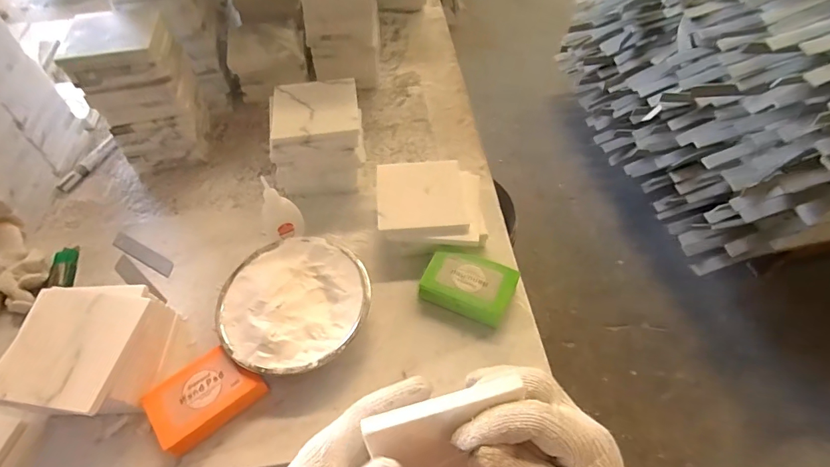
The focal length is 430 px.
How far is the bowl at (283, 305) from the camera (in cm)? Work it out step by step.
Edges: (216, 306), (370, 305)
True span ≈ 16.2 cm
Span in pixels = sqrt((370 - 216)^2 + (306 - 305)^2) = 154 px
Depth = focal length * true span / span in pixels = 430 * 16.2 / 154 = 45.2 cm
